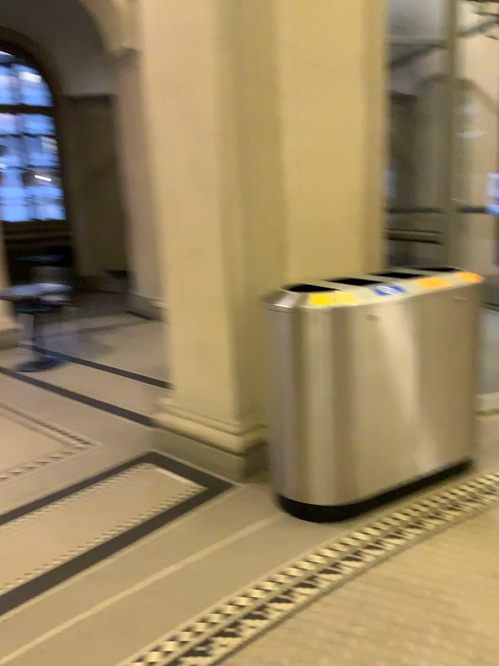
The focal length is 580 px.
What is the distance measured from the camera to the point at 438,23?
3.17 metres

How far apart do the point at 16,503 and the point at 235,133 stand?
2.08 metres

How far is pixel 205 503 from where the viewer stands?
274 cm

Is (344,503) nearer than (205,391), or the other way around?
(344,503)

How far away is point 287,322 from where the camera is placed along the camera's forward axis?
2.37 metres

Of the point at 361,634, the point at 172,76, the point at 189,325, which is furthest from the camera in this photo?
the point at 189,325

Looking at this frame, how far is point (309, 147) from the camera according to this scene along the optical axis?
2927 millimetres

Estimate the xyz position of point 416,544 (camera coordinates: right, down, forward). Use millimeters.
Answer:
(674, 853, 2360)

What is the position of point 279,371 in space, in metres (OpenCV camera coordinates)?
(0.12, 0.16, 2.43)

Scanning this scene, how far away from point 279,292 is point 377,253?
1.29 meters

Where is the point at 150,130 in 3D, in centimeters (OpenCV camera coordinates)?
(-50, -102, 293)

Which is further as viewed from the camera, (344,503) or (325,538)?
(344,503)

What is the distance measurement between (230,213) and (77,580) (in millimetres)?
1781

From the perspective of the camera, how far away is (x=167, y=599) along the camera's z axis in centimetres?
211

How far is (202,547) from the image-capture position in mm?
2409

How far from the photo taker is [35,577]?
2260 millimetres

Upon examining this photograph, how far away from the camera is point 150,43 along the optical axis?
110 inches

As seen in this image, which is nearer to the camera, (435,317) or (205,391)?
(435,317)

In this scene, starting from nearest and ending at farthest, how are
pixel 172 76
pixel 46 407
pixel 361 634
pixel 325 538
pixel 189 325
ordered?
1. pixel 361 634
2. pixel 325 538
3. pixel 172 76
4. pixel 189 325
5. pixel 46 407

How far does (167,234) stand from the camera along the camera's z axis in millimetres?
2987

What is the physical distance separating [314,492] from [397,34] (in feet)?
8.15

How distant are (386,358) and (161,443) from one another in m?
1.43

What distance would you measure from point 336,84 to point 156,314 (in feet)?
5.08
